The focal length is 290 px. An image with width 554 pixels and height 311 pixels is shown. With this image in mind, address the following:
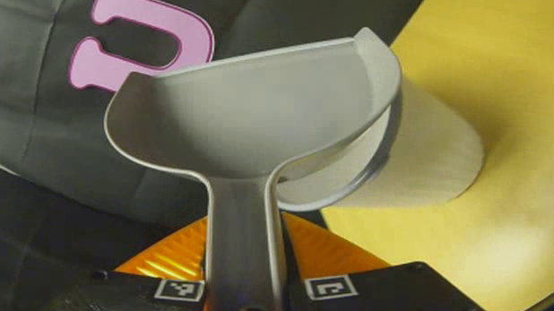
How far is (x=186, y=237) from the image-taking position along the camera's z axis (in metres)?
0.112

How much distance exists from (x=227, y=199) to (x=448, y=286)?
9.2 cm

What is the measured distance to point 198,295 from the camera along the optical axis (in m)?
0.072

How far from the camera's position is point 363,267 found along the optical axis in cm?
9.3

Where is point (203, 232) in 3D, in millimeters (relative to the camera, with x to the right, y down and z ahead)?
(-30, 39, 117)

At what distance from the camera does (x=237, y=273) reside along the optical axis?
0.095 metres

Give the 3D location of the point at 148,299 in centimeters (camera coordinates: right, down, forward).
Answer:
(-3.4, 4.9, 6.7)

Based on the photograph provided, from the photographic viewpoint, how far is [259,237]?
0.106 m

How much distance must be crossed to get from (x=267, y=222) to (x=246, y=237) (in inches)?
0.41

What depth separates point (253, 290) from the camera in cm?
9.1

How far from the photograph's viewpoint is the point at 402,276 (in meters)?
0.078

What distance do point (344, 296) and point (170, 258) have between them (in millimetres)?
64

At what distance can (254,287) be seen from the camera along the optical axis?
92 mm

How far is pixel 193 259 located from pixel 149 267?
0.055 ft

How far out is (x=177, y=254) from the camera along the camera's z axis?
101mm

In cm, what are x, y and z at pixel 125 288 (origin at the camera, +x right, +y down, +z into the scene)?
(-4.3, 4.8, 6.9)
